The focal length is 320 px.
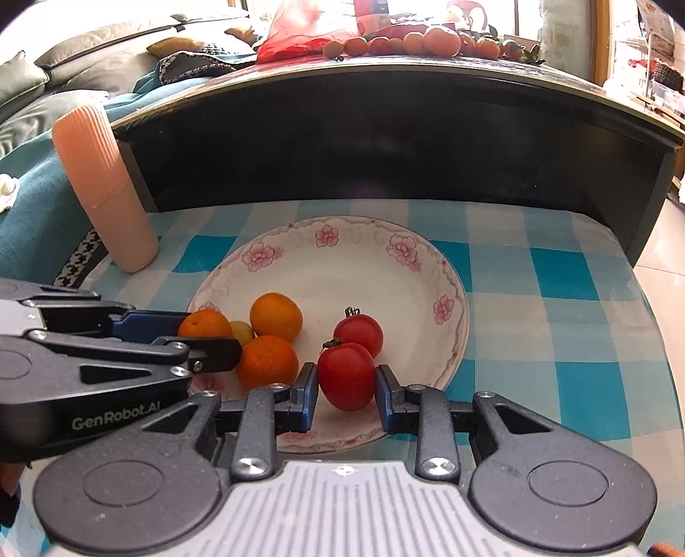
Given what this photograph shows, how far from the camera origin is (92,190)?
0.695 ft

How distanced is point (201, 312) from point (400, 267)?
138 mm

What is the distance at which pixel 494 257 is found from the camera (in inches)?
9.47

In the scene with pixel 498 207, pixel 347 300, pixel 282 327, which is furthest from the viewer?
pixel 498 207

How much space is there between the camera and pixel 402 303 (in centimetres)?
21.1

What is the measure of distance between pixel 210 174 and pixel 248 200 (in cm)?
5.5

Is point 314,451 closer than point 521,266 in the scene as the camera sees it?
Yes

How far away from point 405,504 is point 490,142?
278 mm

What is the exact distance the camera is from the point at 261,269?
0.244m

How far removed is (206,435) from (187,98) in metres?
0.305

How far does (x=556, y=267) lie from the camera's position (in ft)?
0.731

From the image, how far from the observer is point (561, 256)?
9.03 inches

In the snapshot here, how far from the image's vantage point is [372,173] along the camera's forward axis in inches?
11.21

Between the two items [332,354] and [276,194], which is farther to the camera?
[276,194]

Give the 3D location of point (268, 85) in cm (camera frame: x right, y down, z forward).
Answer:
(-6.5, -18.2, 22.4)

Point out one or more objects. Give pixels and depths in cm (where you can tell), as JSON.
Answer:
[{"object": "small green stem", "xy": [332, 343]}, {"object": "small yellow-green fruit", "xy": [242, 330]}, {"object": "blue-and-white checked cloth", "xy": [535, 309], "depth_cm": 20.2}, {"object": "dark stem", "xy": [352, 312]}, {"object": "ribbed peach-coloured cylinder", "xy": [105, 189], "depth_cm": 22.0}]

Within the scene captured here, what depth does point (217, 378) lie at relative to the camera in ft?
0.585

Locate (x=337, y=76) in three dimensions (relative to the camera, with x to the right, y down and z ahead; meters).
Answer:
(-0.006, -0.177, 0.211)
